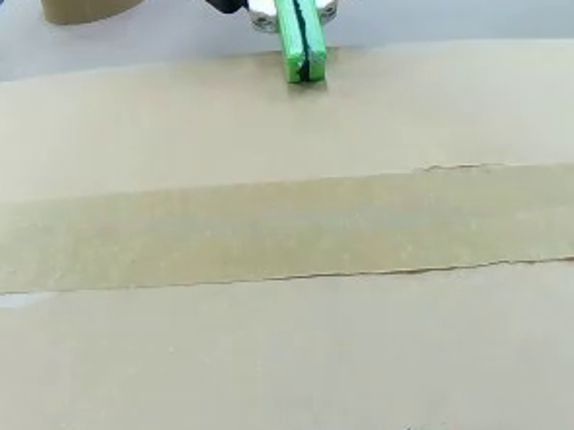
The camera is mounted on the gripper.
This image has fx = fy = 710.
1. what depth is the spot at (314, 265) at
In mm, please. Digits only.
219
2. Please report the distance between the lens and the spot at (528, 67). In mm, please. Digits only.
304
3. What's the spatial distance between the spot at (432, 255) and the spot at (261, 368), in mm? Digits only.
66
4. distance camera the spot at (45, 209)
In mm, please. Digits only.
254
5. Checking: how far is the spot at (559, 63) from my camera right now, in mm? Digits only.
305
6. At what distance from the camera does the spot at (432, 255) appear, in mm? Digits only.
217
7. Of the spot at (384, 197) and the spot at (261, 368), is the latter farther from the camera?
No
